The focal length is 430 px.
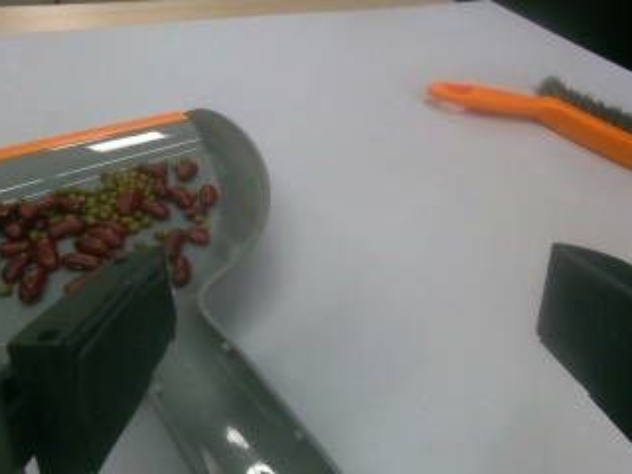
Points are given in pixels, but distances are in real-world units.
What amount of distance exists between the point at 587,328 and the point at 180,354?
0.357 feet

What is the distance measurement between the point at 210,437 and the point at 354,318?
8.8 centimetres

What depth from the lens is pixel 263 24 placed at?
1.289 feet

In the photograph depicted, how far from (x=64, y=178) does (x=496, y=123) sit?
312 millimetres

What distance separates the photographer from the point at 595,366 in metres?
0.077

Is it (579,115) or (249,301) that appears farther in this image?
(579,115)

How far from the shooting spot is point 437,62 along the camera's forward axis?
16.32 inches

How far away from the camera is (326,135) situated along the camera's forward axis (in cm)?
28.9

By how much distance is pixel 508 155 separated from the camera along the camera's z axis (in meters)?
0.318

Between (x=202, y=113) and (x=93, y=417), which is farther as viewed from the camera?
(x=202, y=113)

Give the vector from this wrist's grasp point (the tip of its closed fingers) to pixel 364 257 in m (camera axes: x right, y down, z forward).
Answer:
(0.015, 0.003, 0.105)

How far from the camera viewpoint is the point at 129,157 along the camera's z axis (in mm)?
231

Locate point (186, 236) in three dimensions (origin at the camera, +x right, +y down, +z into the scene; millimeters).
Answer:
(-60, 0, 198)

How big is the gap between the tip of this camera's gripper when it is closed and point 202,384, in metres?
0.059

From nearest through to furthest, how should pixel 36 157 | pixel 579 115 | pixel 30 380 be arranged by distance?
1. pixel 30 380
2. pixel 36 157
3. pixel 579 115

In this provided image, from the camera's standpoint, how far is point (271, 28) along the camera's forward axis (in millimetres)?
389

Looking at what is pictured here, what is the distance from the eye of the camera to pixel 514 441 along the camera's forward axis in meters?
0.166

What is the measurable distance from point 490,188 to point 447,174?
30 mm

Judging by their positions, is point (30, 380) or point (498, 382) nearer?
point (30, 380)

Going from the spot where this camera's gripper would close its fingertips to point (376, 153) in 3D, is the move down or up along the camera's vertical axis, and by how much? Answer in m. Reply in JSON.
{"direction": "up", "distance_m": 0.064}

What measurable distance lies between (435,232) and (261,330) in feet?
0.387

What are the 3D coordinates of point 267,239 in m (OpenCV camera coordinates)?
(-0.024, 0.001, 0.214)

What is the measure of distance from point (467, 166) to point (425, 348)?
0.511ft

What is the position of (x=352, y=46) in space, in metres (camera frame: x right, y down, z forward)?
(0.034, -0.178, 0.399)

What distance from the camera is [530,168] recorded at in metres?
0.309

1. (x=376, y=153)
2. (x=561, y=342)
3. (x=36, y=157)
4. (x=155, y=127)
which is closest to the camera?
(x=561, y=342)

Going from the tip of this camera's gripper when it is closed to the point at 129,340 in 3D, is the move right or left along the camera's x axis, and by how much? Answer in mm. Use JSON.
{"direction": "left", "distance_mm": 41}
